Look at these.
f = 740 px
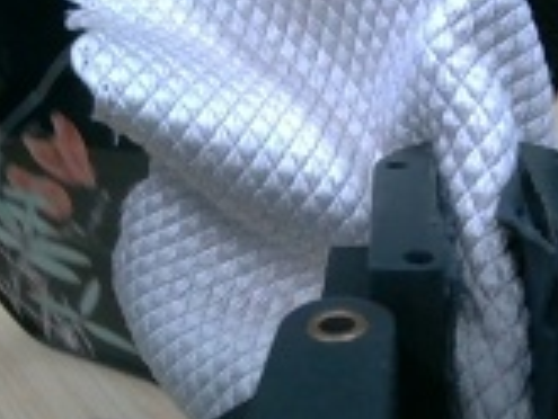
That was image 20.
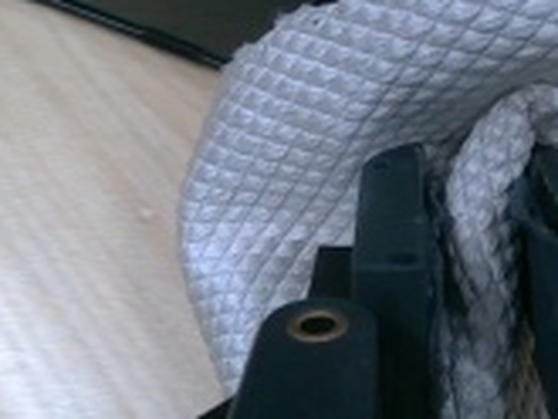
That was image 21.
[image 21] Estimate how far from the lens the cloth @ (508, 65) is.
3.4 inches.

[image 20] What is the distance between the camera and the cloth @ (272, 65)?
5.1 inches.

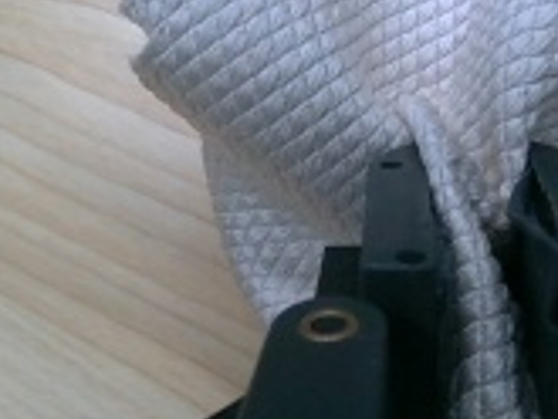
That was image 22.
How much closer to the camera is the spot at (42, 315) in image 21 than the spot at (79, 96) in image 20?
2.5 inches.

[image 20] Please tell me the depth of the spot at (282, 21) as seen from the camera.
4.9 inches.

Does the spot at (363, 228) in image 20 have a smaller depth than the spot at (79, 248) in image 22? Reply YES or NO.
YES.

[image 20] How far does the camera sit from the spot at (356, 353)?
2.6 inches.

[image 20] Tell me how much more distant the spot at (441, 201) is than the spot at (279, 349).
1.1 inches.

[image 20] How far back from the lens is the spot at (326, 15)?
4.7 inches.

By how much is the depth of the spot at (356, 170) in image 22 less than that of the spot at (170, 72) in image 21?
1.5 inches.

